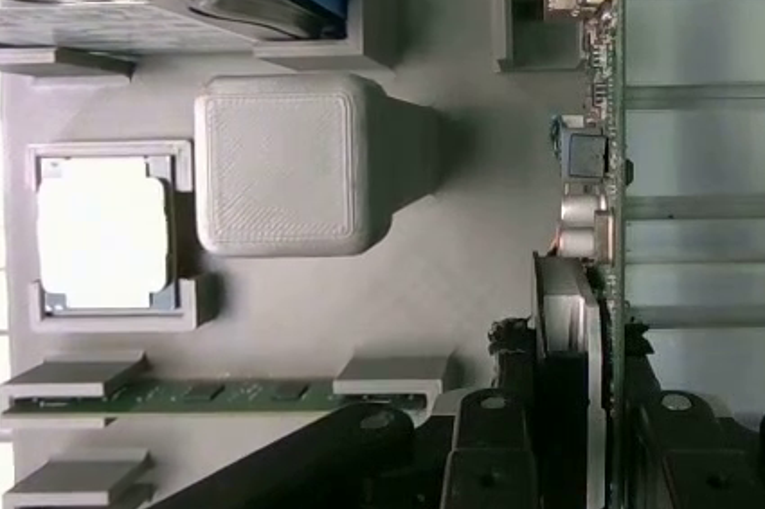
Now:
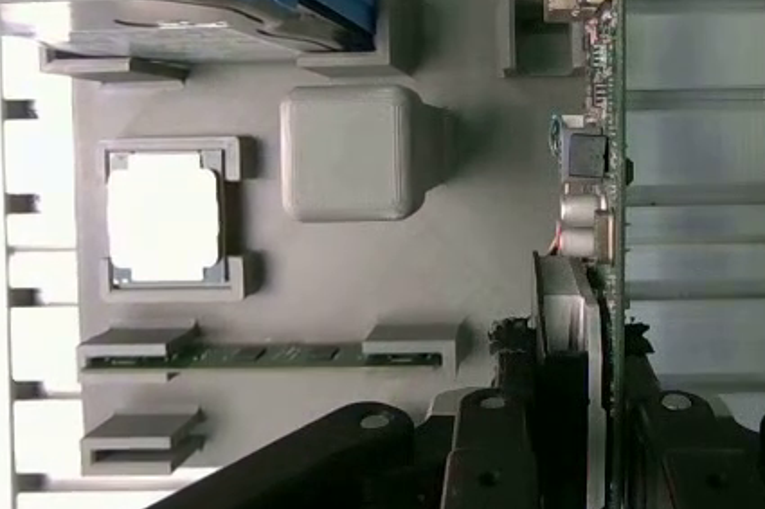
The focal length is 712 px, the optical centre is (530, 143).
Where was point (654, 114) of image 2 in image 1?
[670, 113]
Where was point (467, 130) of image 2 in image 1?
[456, 132]
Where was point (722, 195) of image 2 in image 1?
[751, 207]
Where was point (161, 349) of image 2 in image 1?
[97, 389]
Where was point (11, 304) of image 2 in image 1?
out of view
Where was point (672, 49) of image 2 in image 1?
[693, 39]
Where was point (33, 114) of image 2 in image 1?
out of view
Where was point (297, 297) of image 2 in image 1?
[260, 326]
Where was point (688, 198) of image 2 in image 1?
[711, 211]
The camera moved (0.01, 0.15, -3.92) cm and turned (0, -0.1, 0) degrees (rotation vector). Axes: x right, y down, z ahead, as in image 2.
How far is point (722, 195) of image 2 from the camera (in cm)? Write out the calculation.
In image 1: (751, 207)
Lens distortion: small
Corrected for the turn = (751, 207) rotated by (0, 0.1, 0) degrees = (752, 207)
Parallax in x = 752 - 722 = 30 px
Pixels from centre = 752 - 530 = 222 px
Depth = (focal length · move right - pixels from centre · move ahead) / parallax = (712 · 0.01 - 222 · (-3.92)) / 30 = (7.12 - (-870.24)) / 30 = 877.36 / 30 = 29.2 cm
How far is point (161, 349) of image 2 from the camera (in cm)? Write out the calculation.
In image 1: (97, 389)
Lens distortion: small
Corrected for the turn = (97, 389) rotated by (0, 0.1, 0) degrees = (99, 389)
Parallax in x = 99 - 161 = -62 px
Pixels from centre = 99 - 530 = -431 px
Depth = (focal length · move right - pixels from centre · move ahead) / parallax = (712 · 0.01 - (-431) · (-3.92)) / (-62) = (7.12 - 1689.52) / (-62) = -1682.4 / (-62) = 27.1 cm
